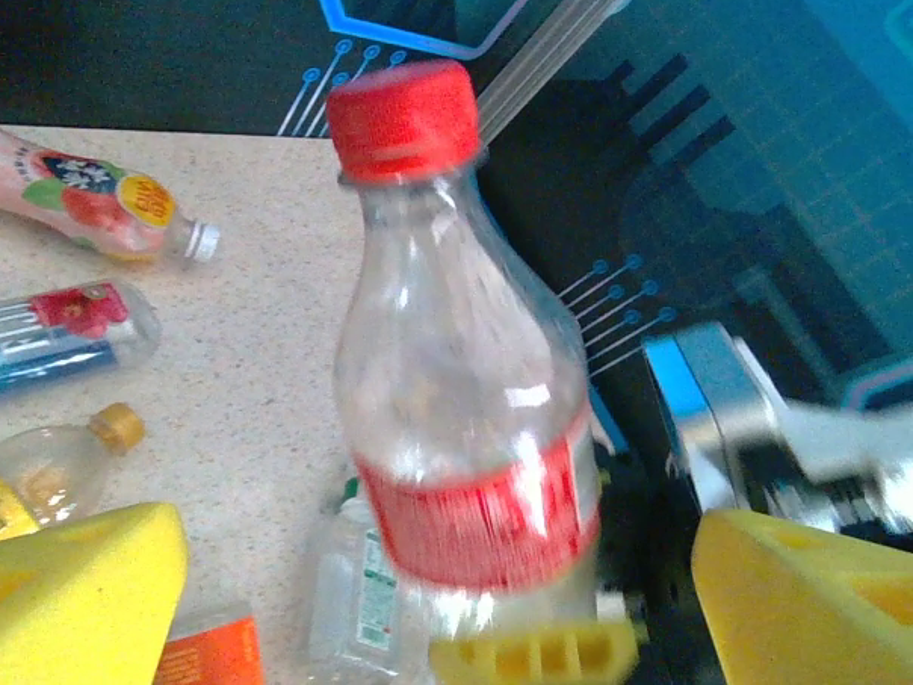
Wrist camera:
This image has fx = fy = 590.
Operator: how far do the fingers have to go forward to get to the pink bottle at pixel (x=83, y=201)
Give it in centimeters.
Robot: ~32.8 centimeters.
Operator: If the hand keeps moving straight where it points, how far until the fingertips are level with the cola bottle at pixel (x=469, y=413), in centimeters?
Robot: ~5.0 centimeters.
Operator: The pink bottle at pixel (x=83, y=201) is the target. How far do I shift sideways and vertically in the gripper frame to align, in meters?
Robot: Left: 0.248 meters, down: 0.038 meters.
